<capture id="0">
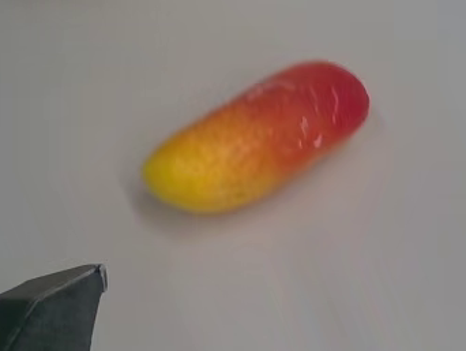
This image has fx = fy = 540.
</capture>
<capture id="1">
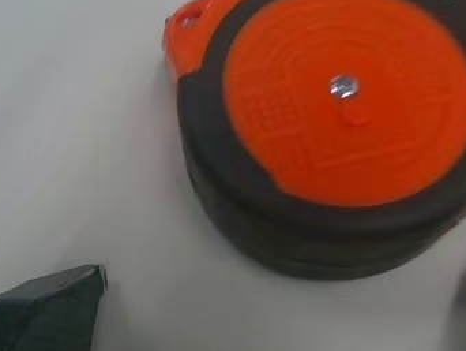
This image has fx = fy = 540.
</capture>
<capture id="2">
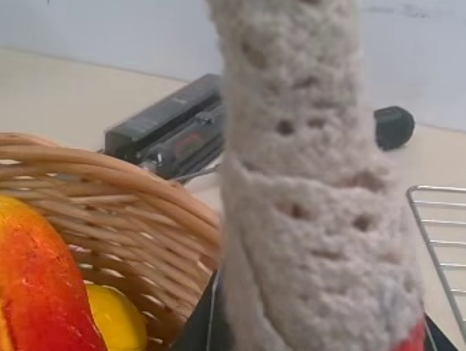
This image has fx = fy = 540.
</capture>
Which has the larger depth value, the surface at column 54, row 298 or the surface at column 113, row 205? The surface at column 113, row 205
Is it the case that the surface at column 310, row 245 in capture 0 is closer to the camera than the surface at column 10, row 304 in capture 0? No
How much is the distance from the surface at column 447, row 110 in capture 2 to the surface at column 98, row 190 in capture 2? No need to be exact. Roughly 18in
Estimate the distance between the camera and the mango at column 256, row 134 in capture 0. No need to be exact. Roughly 9in
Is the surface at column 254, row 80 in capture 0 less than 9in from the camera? No
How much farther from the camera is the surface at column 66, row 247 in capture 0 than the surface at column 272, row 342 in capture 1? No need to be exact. 5in
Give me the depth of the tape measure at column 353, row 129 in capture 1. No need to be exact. Roughly 3in
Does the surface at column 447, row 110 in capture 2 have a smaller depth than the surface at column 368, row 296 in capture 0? No
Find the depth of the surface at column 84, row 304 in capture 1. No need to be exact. Roughly 3in
